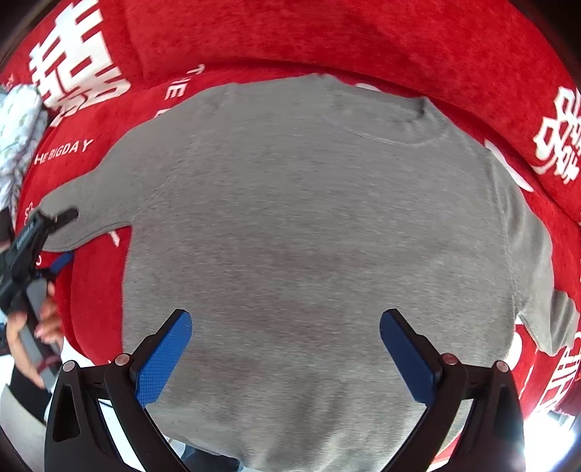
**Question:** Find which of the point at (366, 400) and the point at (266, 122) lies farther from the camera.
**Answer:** point at (266, 122)

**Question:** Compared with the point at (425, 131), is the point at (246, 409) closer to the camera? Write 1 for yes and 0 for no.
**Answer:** 1

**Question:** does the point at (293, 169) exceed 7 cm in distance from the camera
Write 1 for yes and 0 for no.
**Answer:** 1

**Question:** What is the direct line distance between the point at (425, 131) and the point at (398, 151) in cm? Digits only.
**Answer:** 5.0

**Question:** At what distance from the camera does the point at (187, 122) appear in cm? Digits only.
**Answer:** 19.1

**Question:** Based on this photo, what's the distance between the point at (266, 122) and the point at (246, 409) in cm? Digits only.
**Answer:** 24.5

